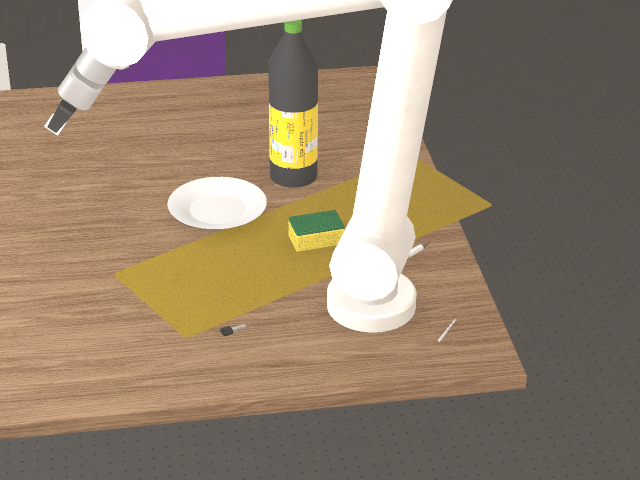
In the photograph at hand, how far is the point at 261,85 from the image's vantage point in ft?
9.934

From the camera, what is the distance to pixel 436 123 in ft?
14.280

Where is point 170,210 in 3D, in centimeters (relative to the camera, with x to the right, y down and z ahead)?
(-26.3, -5.2, 259.1)

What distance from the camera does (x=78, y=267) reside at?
8.115ft

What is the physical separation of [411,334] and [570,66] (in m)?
2.532

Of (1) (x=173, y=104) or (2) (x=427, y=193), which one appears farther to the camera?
(1) (x=173, y=104)

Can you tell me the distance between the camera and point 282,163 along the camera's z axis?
2.670m

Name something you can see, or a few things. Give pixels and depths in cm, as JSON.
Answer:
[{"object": "bottle", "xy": [293, 110], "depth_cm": 260.5}, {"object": "plate", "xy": [217, 202], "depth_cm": 264.0}]

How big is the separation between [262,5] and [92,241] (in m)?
0.628

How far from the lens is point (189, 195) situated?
2.648 meters

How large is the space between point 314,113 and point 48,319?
0.619 metres

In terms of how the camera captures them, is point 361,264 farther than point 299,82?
No

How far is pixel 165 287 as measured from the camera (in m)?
2.426

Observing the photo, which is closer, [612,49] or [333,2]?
[333,2]

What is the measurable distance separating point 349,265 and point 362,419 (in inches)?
40.12

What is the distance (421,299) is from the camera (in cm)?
240.4

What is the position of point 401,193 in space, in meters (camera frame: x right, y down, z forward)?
(0.123, -0.070, 2.218)

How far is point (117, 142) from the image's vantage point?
282.7 centimetres
